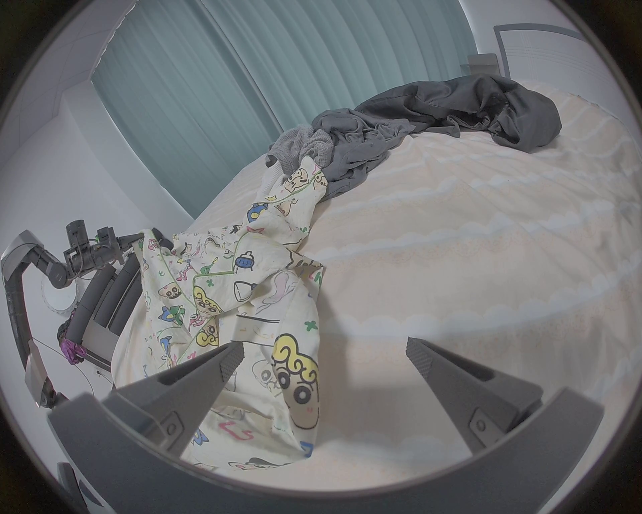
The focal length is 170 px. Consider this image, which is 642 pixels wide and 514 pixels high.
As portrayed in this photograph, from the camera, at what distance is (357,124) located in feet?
0.856

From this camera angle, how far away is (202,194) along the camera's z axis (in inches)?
67.66

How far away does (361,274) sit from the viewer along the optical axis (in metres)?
0.146

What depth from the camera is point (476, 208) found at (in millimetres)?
129

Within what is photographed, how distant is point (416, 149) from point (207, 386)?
0.366 m

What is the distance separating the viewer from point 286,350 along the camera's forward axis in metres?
0.086

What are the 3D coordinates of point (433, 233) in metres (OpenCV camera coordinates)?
(0.101, -0.021, 0.138)

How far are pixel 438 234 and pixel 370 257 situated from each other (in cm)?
6.6

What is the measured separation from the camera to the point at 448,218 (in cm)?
13.9

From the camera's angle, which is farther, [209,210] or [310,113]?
[310,113]

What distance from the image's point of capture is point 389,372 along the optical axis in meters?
0.089

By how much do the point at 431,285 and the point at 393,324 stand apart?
0.130 ft

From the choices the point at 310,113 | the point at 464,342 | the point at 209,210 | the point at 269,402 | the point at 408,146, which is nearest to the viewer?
the point at 464,342

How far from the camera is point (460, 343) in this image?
7.9 centimetres

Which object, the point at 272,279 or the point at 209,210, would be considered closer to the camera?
the point at 272,279

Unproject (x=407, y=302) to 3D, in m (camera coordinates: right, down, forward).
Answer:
(0.062, 0.033, 0.113)

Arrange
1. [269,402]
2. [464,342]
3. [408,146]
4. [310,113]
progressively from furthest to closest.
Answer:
1. [310,113]
2. [408,146]
3. [269,402]
4. [464,342]

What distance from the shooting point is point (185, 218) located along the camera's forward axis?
1852 millimetres

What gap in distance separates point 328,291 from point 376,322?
0.163ft

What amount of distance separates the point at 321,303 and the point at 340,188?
0.576 ft

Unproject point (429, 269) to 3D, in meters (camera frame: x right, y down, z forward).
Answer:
(0.084, 0.010, 0.120)

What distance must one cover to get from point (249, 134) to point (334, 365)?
65.22 inches

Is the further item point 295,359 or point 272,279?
point 272,279
